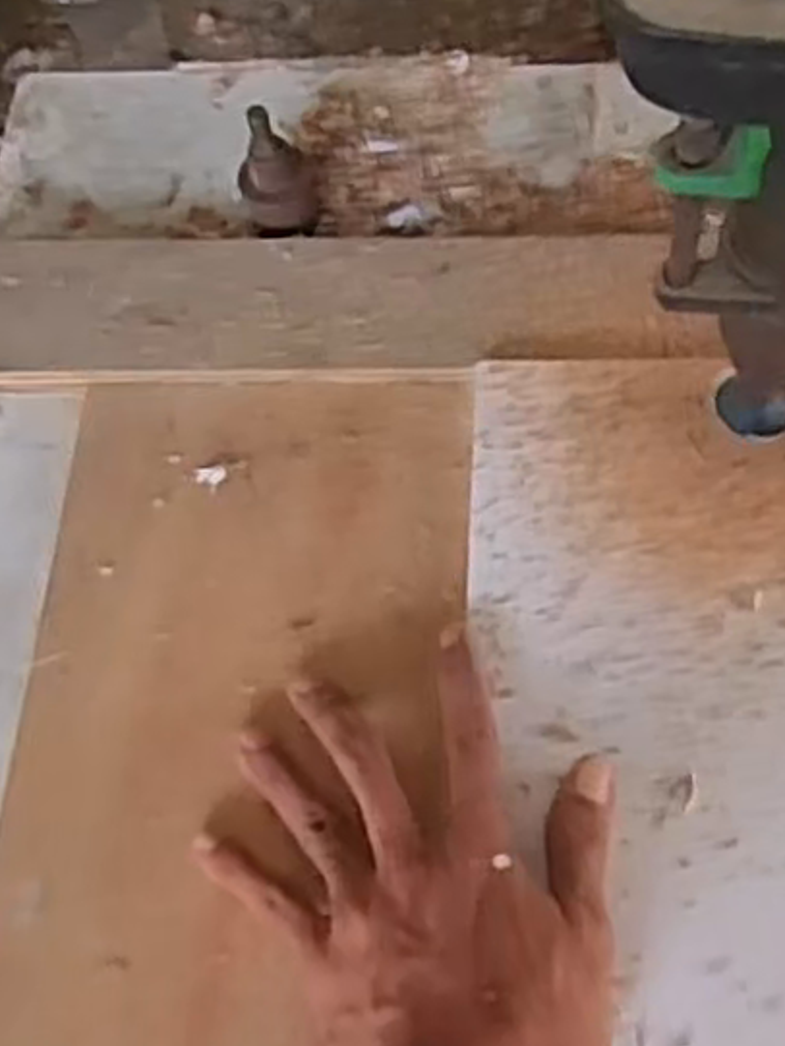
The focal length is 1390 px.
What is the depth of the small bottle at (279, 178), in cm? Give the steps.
Endpoints: (262, 106), (284, 237)
Real size ~ 6.2 cm
Size in the image = sqrt((284 - 262)**2 + (237 - 106)**2) = 133 px
Depth = focal length * real size / size in the image = 1390 * 6.2 / 133 = 64.8 cm
